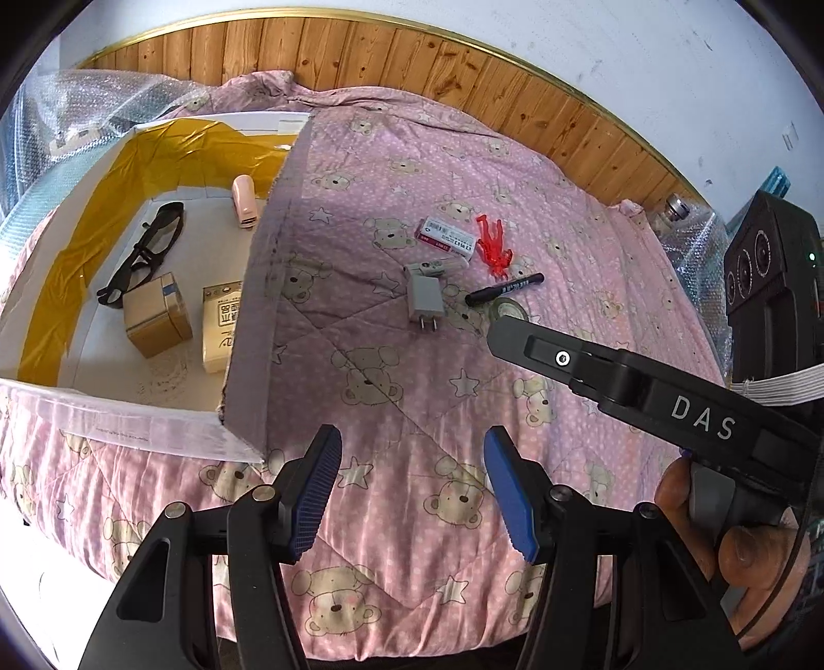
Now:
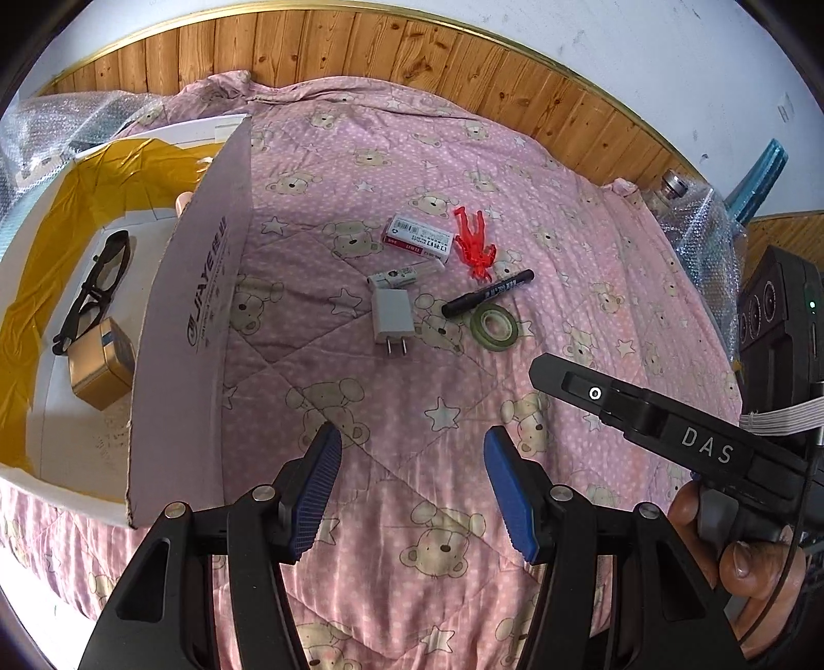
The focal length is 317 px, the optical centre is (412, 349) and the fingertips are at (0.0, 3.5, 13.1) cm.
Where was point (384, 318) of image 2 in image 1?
[418, 299]
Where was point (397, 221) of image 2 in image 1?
[429, 222]
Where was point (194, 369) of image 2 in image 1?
[258, 325]
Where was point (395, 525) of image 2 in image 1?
[421, 474]
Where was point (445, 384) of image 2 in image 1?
[467, 359]
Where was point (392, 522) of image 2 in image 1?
[418, 471]
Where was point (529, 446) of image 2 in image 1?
[536, 417]
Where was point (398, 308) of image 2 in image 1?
[431, 293]
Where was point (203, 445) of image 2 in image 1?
[261, 386]
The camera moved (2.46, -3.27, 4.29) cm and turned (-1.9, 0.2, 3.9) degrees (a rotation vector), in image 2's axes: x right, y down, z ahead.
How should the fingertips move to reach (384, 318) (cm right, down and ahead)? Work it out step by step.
Match in image 1: (418, 299)
Lens distortion: small
Without the rotation = (418, 299) rotated by (1.9, -0.2, -3.9) degrees = (413, 288)
Disparity in y = 288 - 318 = -30 px
Pixels from centre = 288 - 349 = -61 px
Depth = (focal length × move down - pixels from centre × move ahead) / disparity = (317 × (-3.27) - (-61) × 4.29) / (-30) = (-1036.59 - (-261.69)) / (-30) = -774.9 / (-30) = 25.8 cm
Right of the camera = (x - centre x) × depth / focal length = (384 - 412) × 25.8 / 317 = -2.3 cm
Down from the camera = (y - centre y) × depth / focal length = (318 - 349) × 25.8 / 317 = -2.5 cm
From the fingertips = (right, down, depth) - fingertips = (-2.3, -2.5, 25.8) - (0.0, 3.5, 13.1) = (-2.3, -6.0, 12.7) cm
Between the fingers? no
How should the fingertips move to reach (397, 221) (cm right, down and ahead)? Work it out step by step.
Match in image 1: (429, 222)
Lens distortion: too large to triangulate
Estimated depth ≈ 31.5 cm
Right of the camera ≈ -1.6 cm
Down from the camera ≈ -13.4 cm
From the fingertips = (right, down, depth) - fingertips = (-1.6, -13.4, 31.5) - (0.0, 3.5, 13.1) = (-1.6, -16.9, 18.4) cm
Between the fingers? no
